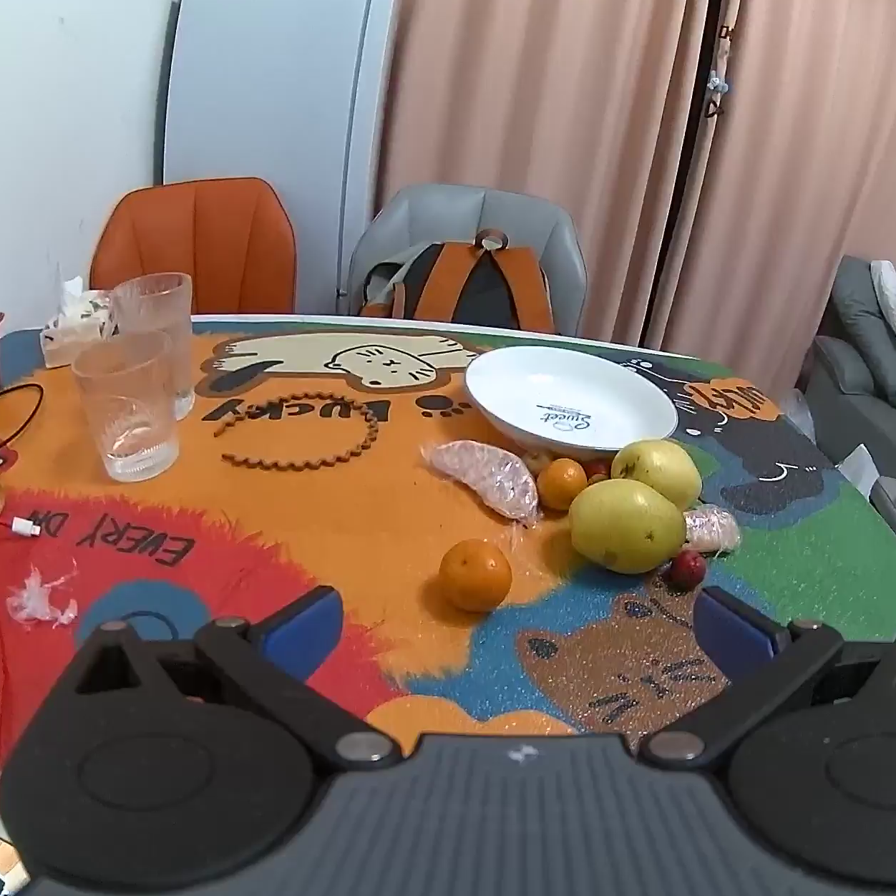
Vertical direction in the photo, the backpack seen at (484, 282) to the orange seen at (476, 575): down.
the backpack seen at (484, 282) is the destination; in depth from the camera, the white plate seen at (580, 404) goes farther
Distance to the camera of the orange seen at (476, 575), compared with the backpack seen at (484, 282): closer.
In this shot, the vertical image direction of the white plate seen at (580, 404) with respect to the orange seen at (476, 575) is up.
